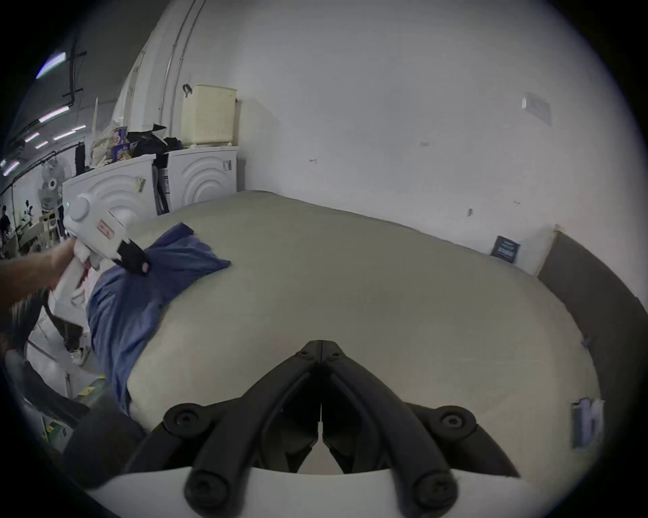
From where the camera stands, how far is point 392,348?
1.015 ft

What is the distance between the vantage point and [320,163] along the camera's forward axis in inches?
43.18

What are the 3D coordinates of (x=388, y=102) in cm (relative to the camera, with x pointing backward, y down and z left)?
(-77.1, -85.3, -35.2)

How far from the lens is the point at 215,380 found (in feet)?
0.705

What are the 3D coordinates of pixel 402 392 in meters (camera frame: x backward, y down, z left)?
(-0.234, 0.206, -0.121)

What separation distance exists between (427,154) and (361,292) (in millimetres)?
856

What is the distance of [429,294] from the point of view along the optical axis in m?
0.457

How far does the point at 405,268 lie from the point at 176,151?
129.0 centimetres

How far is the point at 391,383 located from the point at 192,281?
0.464 m

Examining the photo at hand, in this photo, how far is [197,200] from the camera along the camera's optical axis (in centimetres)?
104.2

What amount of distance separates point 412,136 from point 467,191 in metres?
0.411

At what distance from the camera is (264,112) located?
3.612ft

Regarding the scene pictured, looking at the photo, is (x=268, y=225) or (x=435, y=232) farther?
(x=435, y=232)

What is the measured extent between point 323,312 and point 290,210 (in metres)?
0.708

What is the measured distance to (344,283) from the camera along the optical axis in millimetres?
465

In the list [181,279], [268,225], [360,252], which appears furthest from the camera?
[268,225]

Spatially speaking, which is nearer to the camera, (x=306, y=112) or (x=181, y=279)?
(x=181, y=279)

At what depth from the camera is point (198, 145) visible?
3.264ft

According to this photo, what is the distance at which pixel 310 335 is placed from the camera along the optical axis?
0.321m

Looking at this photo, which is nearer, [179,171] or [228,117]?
[179,171]

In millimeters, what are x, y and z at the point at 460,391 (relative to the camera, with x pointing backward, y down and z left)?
(-222, 227, -236)

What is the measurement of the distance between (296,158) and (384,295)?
1.089 m

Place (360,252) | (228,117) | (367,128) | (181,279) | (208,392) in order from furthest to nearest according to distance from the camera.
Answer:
(228,117), (367,128), (360,252), (181,279), (208,392)
